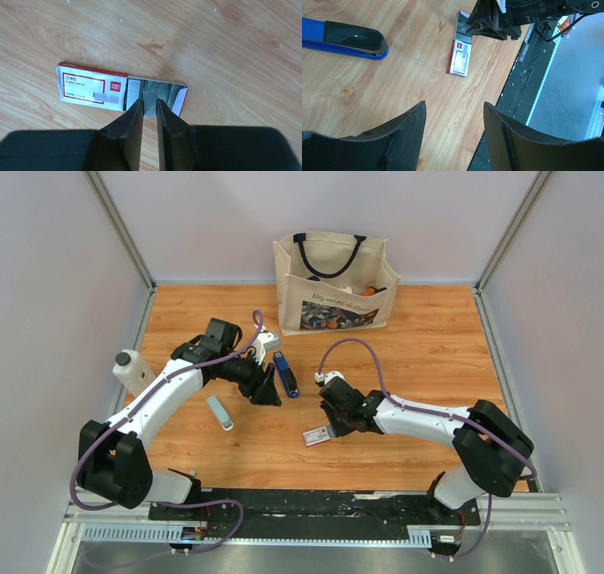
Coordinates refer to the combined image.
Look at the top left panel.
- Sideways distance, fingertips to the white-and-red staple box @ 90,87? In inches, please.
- 2.0 inches to the left or so.
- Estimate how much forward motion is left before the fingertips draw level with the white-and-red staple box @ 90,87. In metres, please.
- The white-and-red staple box @ 90,87 is 0.012 metres ahead.
